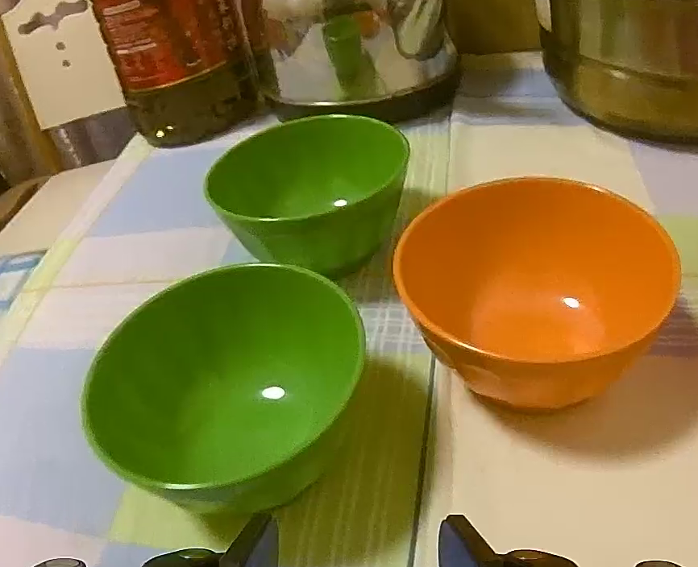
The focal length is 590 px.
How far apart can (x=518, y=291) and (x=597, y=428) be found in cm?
10.1

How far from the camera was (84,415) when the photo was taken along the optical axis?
0.28 m

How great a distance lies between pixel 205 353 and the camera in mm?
356

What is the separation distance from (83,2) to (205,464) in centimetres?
143.1

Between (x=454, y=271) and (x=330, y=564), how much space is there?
7.15 inches

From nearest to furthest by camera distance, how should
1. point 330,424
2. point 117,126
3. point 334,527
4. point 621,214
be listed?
point 330,424 < point 334,527 < point 621,214 < point 117,126

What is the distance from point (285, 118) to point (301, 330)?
1.256 feet

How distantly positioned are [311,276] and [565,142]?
1.091ft

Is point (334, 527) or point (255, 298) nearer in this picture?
point (334, 527)

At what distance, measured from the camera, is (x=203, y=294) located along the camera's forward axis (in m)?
0.35

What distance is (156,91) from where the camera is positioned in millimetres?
634

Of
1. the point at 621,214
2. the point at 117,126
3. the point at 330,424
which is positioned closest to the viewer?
the point at 330,424

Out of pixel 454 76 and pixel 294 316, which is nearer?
pixel 294 316

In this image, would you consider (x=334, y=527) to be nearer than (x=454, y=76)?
Yes

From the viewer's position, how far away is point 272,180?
1.618ft

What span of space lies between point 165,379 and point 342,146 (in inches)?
9.70

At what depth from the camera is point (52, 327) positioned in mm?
476

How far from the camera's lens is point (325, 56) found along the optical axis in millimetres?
585

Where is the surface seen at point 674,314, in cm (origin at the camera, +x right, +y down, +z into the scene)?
(21.2, 1.4, 35.4)

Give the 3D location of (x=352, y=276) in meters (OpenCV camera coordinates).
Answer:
(0.003, -0.005, 0.449)

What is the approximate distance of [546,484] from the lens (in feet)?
0.94

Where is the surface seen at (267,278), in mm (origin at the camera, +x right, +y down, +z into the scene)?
(-47, -3, 347)

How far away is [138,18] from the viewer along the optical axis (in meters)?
0.57
